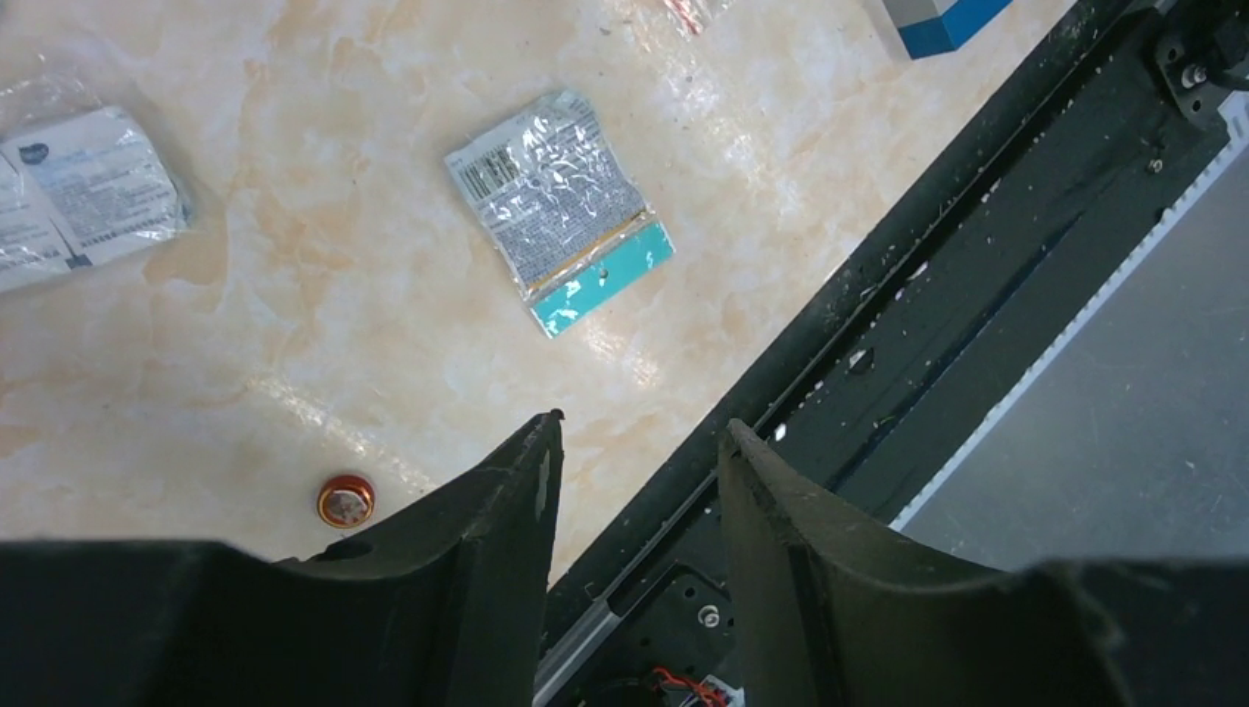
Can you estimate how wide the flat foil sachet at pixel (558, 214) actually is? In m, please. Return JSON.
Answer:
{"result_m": 0.068}
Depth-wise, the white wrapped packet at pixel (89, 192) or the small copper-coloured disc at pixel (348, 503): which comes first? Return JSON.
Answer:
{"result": "white wrapped packet"}
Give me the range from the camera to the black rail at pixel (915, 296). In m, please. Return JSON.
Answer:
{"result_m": 0.379}
